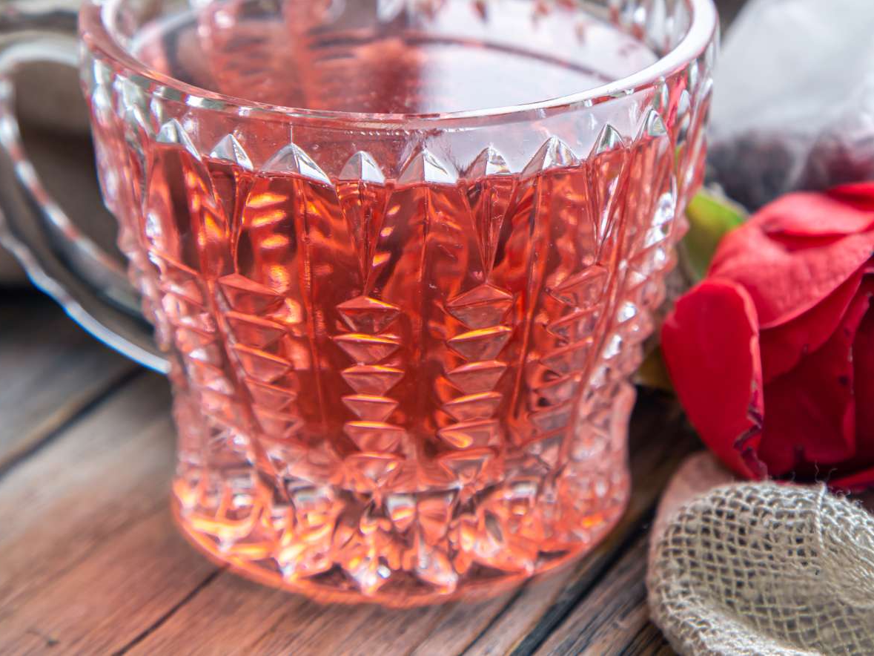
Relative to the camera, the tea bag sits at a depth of 310 mm.
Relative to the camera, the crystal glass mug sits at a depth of 246 mm.
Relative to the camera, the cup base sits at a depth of 269 mm.
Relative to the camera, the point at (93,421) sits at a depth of 308 mm.
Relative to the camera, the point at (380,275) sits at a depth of 249 mm.
